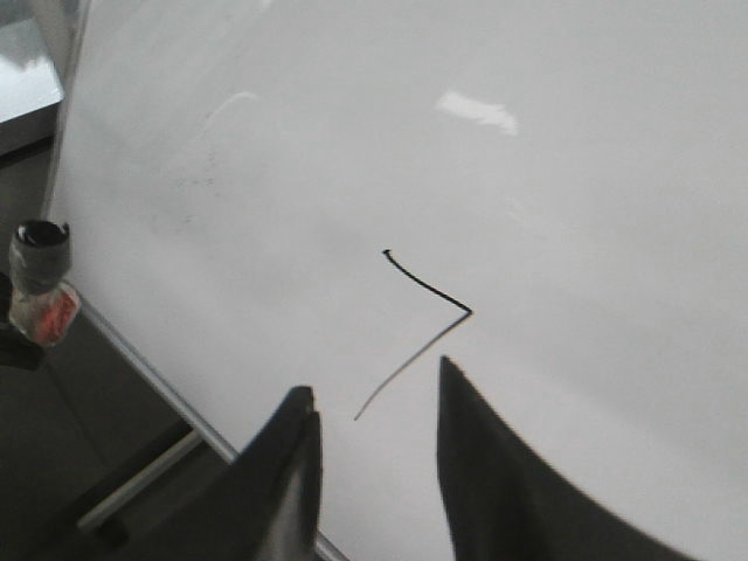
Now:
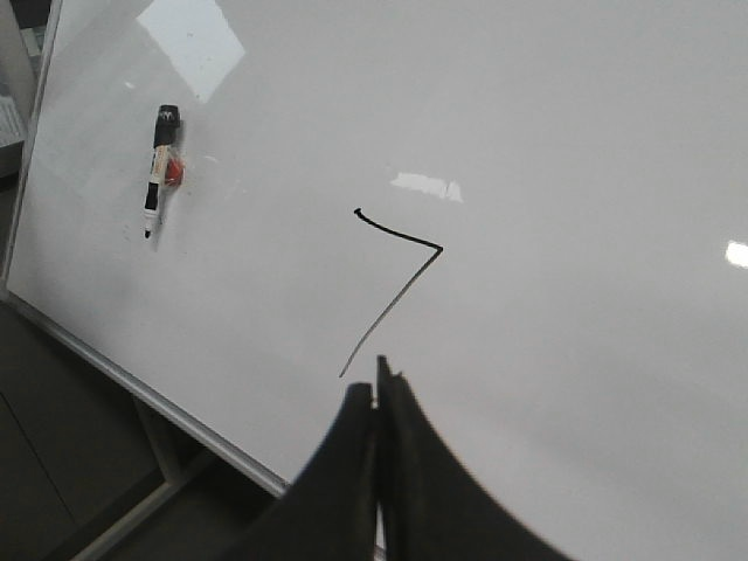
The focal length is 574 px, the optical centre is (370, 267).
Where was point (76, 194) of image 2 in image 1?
[105, 173]
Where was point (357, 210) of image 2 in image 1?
[385, 251]
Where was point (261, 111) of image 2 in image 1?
[292, 122]
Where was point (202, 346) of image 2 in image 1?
[222, 356]
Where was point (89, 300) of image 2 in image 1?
[116, 285]
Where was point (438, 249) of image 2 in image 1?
[468, 312]
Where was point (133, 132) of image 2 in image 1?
[162, 119]
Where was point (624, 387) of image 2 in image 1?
[652, 507]
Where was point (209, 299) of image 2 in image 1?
[231, 311]
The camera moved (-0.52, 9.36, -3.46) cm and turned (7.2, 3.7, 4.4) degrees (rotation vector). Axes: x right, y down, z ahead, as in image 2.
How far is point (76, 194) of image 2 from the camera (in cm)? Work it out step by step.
Same point in image 1: (105, 173)
Lens distortion: small
Corrected for the turn = (105, 173) rotated by (-7.2, -3.7, -4.4) degrees = (58, 266)
Disparity in y = 266 - 194 = 72 px
Pixels from centre = 266 - 267 = -1 px
Depth = (focal length * move down - pixels from centre * move ahead) / disparity = (574 * 9.36 - (-1) * (-3.46)) / 72 = (5372.64 - 3.46) / 72 = 5369.18 / 72 = 74.6 cm
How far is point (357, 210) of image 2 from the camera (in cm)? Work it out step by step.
Same point in image 1: (385, 251)
Lens distortion: small
Corrected for the turn = (385, 251) rotated by (-7.2, -3.7, -4.4) degrees = (349, 324)
Disparity in y = 324 - 210 = 114 px
Pixels from centre = 324 - 267 = 57 px
Depth = (focal length * move down - pixels from centre * move ahead) / disparity = (574 * 9.36 - 57 * (-3.46)) / 114 = (5372.64 - (-197.22)) / 114 = 5569.86 / 114 = 48.9 cm
